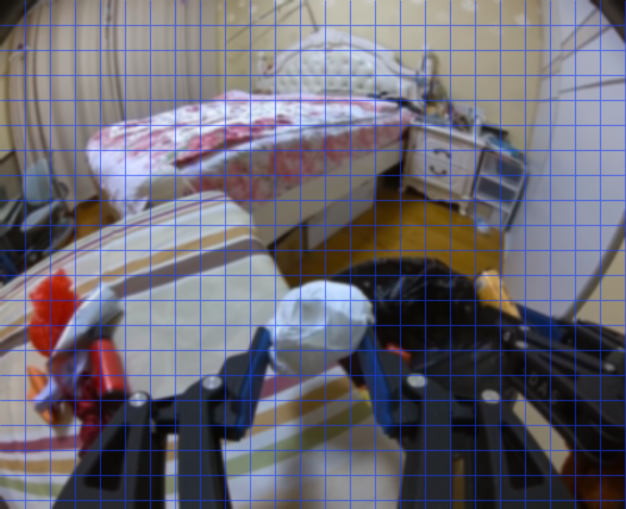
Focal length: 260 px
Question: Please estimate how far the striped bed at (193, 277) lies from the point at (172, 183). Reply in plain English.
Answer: Measured in 3D, the distance from the striped bed at (193, 277) to the point at (172, 183) is 35.1 centimetres.

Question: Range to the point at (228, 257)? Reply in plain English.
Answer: The estimated depth of the point at (228, 257) from the camera is 24.1 centimetres.

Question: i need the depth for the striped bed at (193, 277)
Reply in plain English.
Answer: The camera is separated from the striped bed at (193, 277) by 21.8 centimetres.

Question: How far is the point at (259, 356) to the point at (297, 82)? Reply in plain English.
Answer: The Euclidean distance from the point at (259, 356) to the point at (297, 82) measures 270.1 centimetres.

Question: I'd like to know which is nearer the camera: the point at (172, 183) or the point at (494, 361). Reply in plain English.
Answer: From the camera's viewpoint, the closer of the point at (172, 183) and the point at (494, 361) is the point at (494, 361).

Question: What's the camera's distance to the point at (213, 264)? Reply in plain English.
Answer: From where the picture was taken, the point at (213, 264) is about 23.2 centimetres away.

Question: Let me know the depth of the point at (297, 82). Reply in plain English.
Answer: Looking through the camera, the point at (297, 82) is about 213.5 centimetres away.

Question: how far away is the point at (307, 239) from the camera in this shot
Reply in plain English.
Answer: Looking through the camera, the point at (307, 239) is about 118.0 centimetres away.

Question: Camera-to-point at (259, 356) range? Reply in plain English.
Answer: From the viewpoint of this photo, the point at (259, 356) is 9.2 centimetres away.

